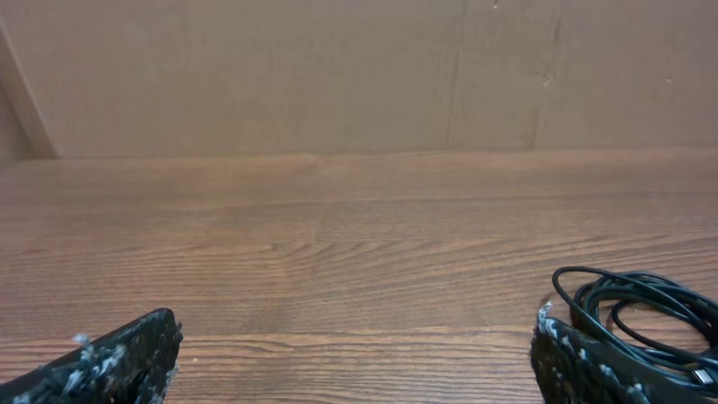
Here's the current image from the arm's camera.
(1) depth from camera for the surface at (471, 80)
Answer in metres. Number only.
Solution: 0.570
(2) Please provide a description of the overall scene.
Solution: The photo shows a brown surface with a wood-grain pattern in front of a plain, light brown vertical panel. A coiled dark cable lies on the right side, and two dark, worn gripper fingers with pale flecks reach in from the lower left and lower right. The middle of the surface is largely empty.
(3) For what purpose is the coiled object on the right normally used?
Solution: It appears to be a cable, which is normally used to carry power or data between devices.
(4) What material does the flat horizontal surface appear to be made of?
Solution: The surface appears to be made of wood or a wood-grain laminate.
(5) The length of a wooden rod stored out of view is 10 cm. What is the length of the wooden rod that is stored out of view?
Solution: 10 cm
